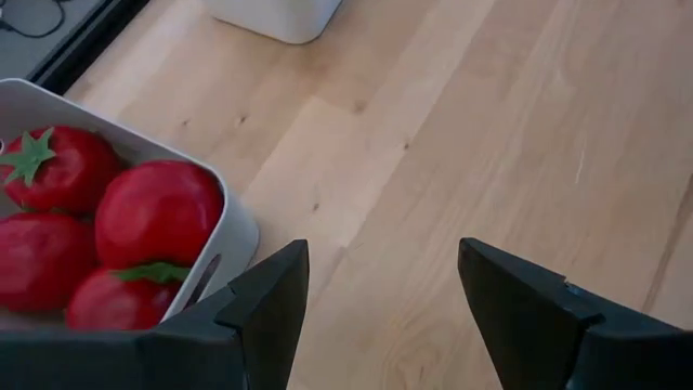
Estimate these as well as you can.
> Along the approach direction, how far is the grey tray at <234, 234> past the fingertips?
Moving straight along its axis, the tool tip reaches the level of the grey tray at <234, 234> after 3.5 inches.
> How far apart sideways are the gripper tips and the grey tray at <234, 234>, and in what direction?
Taken left-right from the claw, the grey tray at <234, 234> is located 3.1 inches left.
